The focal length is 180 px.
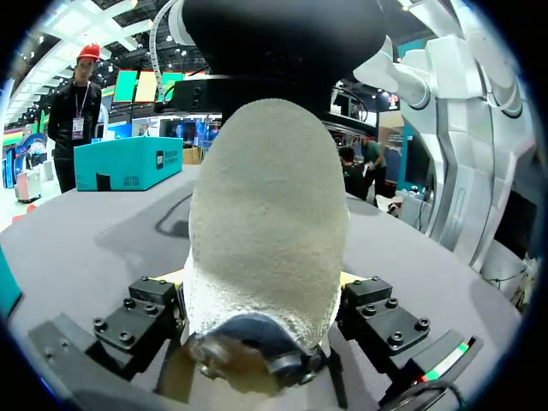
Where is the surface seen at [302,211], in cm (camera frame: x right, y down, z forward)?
(1.1, 0.2, 5.5)

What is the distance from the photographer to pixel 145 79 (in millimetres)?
3689

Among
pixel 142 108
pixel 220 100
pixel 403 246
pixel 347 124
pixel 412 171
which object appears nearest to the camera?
pixel 220 100

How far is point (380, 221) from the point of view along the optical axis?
340 millimetres

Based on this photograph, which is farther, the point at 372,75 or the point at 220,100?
the point at 372,75

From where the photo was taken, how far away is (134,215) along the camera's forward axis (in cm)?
25.1

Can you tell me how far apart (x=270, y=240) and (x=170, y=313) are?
59mm

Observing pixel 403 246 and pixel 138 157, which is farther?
pixel 138 157

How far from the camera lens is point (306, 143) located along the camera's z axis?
0.184ft

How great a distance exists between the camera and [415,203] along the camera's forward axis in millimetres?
857

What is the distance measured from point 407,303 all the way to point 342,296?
4.84 inches

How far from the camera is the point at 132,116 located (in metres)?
3.907

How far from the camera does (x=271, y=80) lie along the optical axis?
75 millimetres

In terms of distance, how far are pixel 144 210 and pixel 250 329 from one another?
0.320 meters

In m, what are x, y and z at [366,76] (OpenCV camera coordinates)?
(0.278, -0.360, 0.357)

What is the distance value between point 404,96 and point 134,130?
6044 mm

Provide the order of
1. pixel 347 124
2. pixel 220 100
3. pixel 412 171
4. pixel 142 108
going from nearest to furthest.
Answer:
pixel 220 100 → pixel 347 124 → pixel 412 171 → pixel 142 108

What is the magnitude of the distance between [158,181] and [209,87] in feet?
1.632

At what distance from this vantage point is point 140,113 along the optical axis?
13.260 ft

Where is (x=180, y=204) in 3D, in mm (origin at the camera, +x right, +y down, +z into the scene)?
(-171, -1, 325)

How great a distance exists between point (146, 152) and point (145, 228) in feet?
0.868

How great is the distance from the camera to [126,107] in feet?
12.311

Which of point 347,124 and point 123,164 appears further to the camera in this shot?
point 123,164
